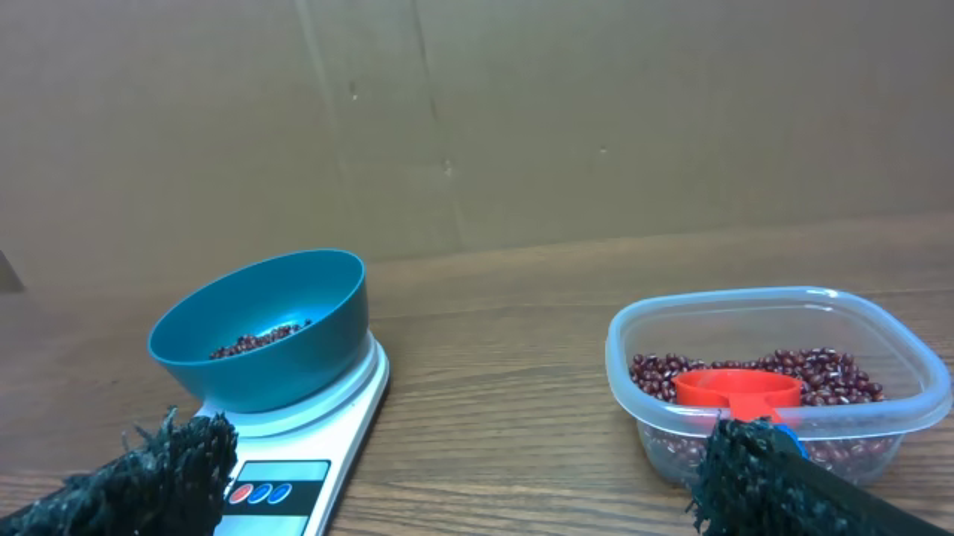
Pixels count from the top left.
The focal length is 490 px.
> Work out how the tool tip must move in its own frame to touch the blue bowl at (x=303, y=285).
16.5 cm to the left, 13.8 cm down, 34.1 cm forward
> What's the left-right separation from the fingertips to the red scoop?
14.7 cm to the right
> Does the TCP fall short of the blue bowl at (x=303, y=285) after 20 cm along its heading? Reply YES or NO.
YES
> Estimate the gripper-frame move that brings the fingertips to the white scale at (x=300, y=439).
12.5 cm to the left, 18.6 cm down, 19.0 cm forward
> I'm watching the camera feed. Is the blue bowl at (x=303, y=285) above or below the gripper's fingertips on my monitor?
above
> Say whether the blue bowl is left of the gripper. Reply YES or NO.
YES
